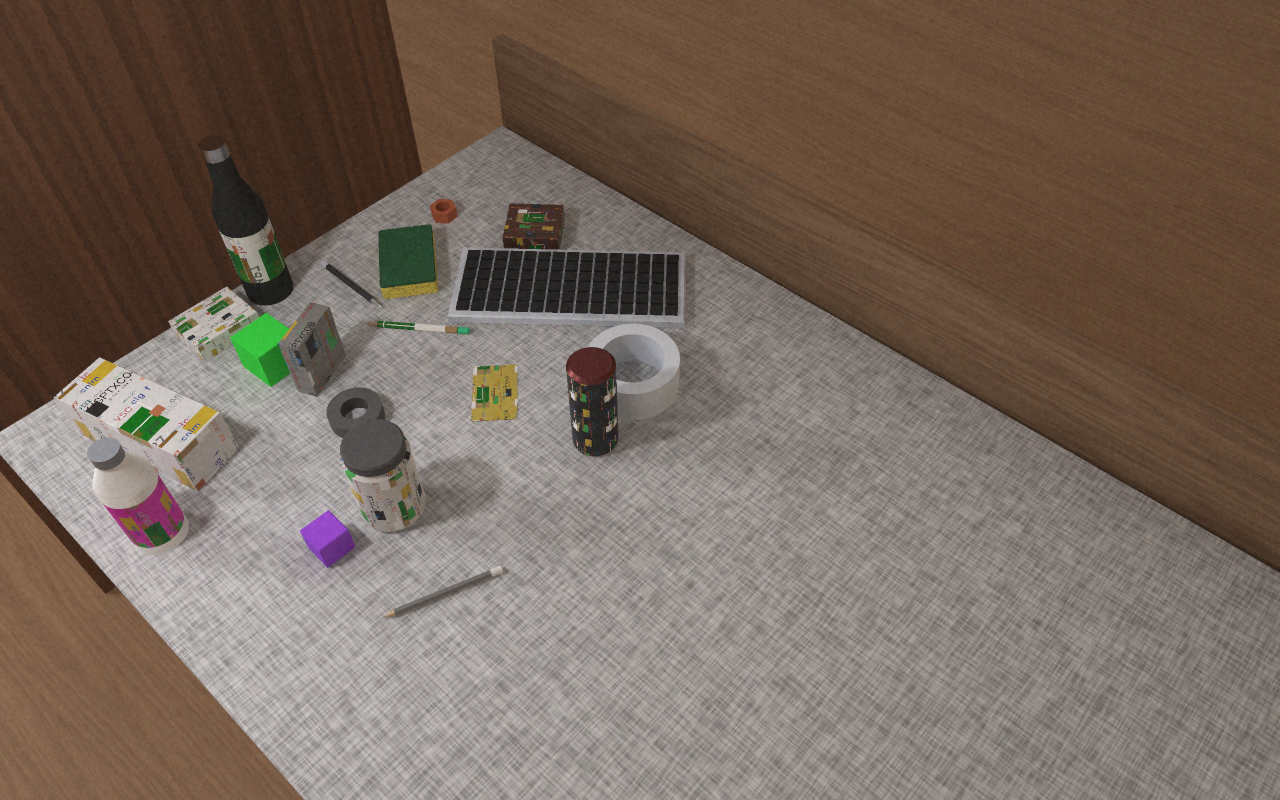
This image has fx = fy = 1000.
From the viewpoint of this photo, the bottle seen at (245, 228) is 1.20 m away.
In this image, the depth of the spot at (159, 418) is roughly 1.09 m.
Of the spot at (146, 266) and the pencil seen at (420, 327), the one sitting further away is the spot at (146, 266).
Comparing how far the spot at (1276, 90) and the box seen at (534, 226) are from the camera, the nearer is the box seen at (534, 226).
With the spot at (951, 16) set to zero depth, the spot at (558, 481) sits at -1.91 m.
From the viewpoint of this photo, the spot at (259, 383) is 1.21 m away.
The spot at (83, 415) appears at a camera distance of 1.10 m.
